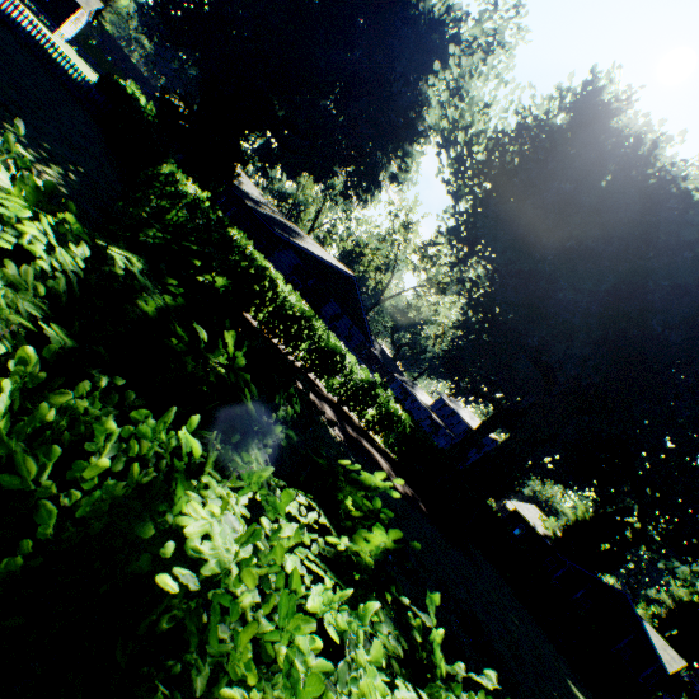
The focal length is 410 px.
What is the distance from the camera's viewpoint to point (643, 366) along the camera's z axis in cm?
1723

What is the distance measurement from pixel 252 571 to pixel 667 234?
19.9 m

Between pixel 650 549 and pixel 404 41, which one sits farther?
pixel 404 41

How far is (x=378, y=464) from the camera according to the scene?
17.9 meters

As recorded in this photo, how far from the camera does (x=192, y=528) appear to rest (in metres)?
1.15

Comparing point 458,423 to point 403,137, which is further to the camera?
point 458,423

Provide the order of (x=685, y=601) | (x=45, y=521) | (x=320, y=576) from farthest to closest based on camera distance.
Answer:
(x=685, y=601)
(x=320, y=576)
(x=45, y=521)

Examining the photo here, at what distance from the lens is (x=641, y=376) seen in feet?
56.8

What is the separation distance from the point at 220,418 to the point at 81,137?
1938 centimetres

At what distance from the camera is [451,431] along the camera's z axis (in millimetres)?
67757

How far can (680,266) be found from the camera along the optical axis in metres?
15.0

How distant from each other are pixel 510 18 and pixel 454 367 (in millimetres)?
37371

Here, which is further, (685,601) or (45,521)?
(685,601)

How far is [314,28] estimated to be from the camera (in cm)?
2948

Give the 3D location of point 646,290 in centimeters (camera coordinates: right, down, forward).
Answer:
(1063, -209, 1491)

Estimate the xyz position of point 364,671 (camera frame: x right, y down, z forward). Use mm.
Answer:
(40, 900, 1117)

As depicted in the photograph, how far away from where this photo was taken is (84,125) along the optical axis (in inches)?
737

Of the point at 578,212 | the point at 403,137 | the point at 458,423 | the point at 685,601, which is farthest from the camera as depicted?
the point at 458,423

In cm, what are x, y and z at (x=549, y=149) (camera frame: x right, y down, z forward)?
(876, -875, 1826)

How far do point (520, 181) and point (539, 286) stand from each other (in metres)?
4.60

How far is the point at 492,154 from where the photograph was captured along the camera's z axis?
17488 mm

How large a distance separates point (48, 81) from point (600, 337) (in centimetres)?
2759

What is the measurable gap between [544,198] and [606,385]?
8.18 metres
